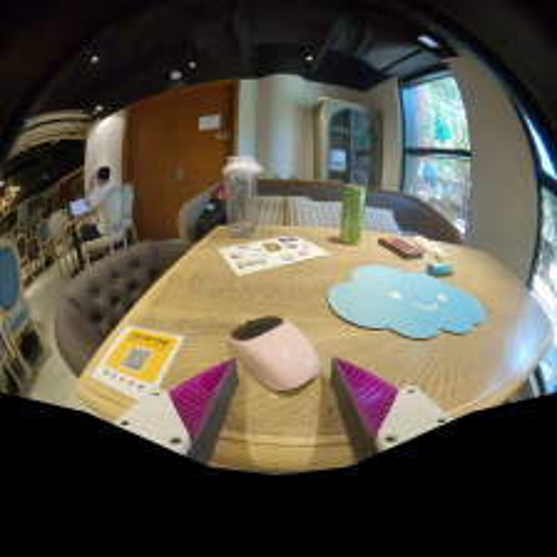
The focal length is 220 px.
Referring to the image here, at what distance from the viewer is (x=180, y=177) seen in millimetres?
2654

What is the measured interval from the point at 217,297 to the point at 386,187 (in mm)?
2778

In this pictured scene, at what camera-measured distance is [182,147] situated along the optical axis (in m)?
2.47

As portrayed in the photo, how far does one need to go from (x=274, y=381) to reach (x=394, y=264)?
1.276 ft

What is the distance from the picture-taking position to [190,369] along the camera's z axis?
19.7cm

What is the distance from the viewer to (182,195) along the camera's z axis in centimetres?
276.6

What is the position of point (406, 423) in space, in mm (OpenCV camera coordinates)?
(54, 62, 63)

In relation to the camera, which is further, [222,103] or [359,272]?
[222,103]

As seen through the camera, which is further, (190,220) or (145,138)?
(145,138)

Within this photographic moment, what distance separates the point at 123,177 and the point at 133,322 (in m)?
3.48

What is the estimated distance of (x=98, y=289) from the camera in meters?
0.48

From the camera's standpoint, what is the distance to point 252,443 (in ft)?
0.43

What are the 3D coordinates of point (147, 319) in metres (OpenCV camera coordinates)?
(-0.185, 0.059, 0.264)

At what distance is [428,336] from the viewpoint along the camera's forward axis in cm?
22.9

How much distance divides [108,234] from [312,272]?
252.8 cm

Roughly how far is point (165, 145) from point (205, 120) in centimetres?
68.4

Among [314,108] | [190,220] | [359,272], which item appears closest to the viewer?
[359,272]

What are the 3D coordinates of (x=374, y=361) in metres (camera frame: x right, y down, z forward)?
(0.103, 0.091, 0.208)

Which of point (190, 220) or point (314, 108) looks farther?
point (314, 108)

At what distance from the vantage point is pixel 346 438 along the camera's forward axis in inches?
5.20

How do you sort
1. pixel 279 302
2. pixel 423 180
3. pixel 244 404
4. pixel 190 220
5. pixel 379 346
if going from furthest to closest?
pixel 423 180
pixel 190 220
pixel 279 302
pixel 379 346
pixel 244 404

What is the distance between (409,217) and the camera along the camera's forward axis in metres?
1.46

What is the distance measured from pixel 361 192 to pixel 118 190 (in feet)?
8.48
